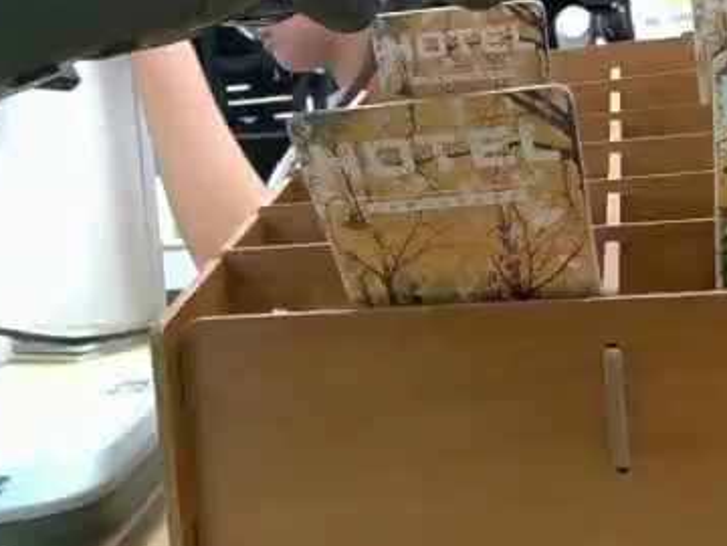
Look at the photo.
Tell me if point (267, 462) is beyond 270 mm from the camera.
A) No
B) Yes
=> A)
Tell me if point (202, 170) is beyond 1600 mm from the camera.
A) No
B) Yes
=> A)
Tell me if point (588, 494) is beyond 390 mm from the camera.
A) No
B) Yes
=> A)
